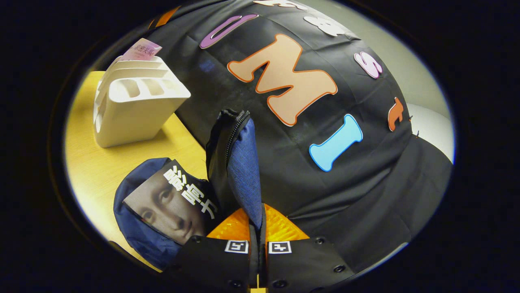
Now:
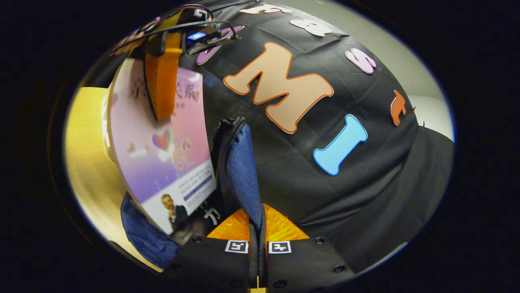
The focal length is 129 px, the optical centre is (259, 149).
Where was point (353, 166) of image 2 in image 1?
[345, 164]
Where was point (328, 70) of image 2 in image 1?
[334, 69]
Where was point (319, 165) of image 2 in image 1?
[314, 160]
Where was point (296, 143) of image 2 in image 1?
[293, 136]
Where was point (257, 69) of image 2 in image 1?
[264, 58]
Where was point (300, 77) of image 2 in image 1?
[306, 71]
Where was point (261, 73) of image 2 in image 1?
[267, 63]
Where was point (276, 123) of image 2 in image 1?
[276, 114]
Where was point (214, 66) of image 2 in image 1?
[218, 51]
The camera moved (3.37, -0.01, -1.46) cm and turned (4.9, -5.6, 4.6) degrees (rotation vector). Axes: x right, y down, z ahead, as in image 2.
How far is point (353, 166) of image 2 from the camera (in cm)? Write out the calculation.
Same point in image 1: (345, 164)
Lens distortion: too large to triangulate
Depth ≈ 49.8 cm
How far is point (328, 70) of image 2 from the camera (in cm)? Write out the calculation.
Same point in image 1: (334, 69)
Lens distortion: too large to triangulate
Depth ≈ 38.3 cm
